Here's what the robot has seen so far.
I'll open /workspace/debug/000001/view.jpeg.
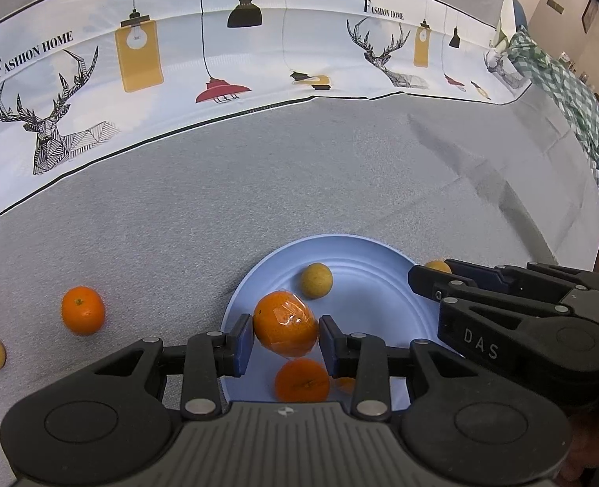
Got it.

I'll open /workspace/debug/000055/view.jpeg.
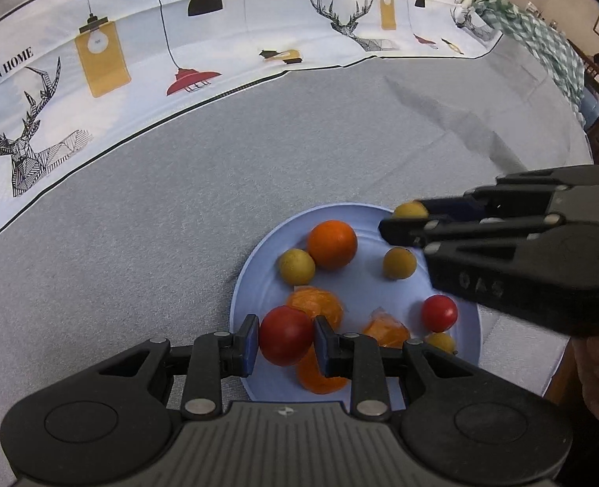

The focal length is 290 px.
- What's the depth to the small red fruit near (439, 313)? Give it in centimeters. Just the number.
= 20.5
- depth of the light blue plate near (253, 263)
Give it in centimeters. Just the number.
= 20.5
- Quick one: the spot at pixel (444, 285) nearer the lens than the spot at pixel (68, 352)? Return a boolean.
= true
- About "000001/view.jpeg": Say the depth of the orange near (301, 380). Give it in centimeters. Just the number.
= 17.9
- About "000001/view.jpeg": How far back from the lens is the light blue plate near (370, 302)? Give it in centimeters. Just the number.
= 24.8
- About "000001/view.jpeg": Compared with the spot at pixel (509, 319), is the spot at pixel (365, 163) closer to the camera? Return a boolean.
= false
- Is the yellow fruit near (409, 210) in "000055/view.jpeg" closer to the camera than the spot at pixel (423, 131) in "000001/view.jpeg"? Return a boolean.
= true
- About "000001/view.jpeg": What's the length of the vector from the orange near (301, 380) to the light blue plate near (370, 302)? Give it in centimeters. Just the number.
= 10.0
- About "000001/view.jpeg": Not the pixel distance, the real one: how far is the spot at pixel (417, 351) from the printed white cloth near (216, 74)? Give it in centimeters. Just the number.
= 44.2
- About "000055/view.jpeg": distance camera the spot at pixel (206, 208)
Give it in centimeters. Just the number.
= 24.8
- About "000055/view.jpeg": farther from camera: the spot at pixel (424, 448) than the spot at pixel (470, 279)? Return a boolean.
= false
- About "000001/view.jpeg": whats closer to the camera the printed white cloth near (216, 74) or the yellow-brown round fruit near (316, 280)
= yellow-brown round fruit
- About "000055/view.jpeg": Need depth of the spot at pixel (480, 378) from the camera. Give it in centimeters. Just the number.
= 6.4
